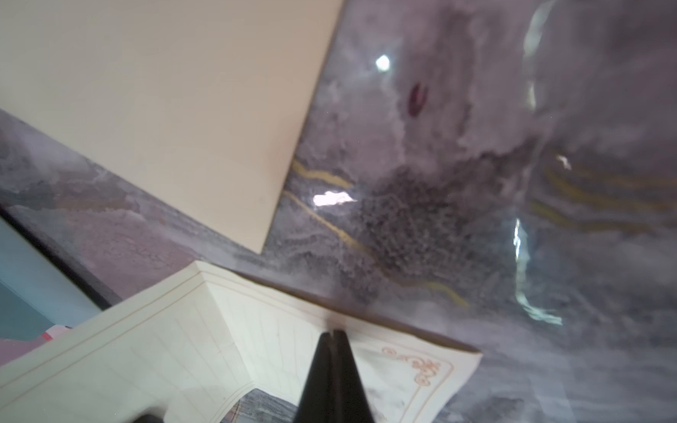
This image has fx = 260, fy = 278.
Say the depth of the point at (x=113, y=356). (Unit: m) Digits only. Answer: 0.091
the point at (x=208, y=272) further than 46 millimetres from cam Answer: Yes.
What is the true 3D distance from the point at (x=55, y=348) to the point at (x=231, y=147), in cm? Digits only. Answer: 8.1
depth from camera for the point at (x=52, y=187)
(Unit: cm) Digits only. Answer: 9.8
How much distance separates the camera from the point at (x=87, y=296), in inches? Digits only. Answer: 6.5
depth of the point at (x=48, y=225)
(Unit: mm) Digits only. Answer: 123
